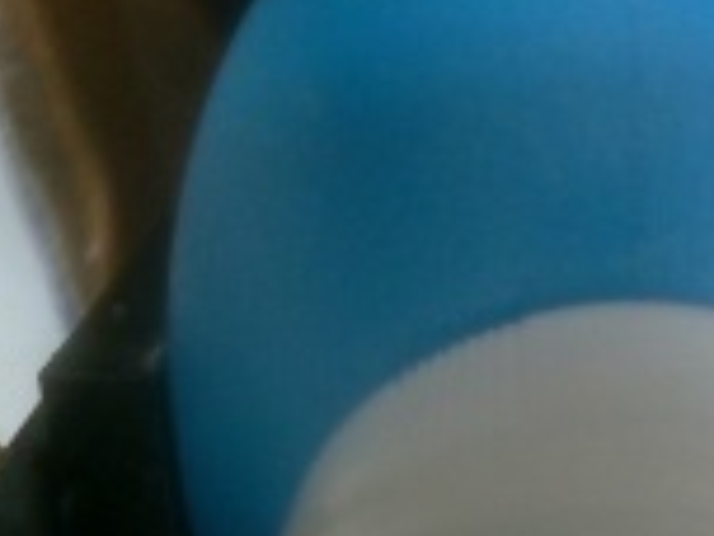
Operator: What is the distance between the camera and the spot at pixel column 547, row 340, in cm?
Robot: 7.0 centimetres
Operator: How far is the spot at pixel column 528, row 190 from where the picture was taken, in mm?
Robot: 76 millimetres
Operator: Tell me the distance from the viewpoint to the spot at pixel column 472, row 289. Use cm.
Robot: 7.7 centimetres
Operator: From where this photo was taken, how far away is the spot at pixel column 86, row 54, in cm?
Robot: 9.6 centimetres
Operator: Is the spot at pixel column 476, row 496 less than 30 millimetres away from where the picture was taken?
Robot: no
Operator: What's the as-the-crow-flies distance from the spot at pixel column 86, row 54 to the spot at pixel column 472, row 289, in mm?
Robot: 44 millimetres
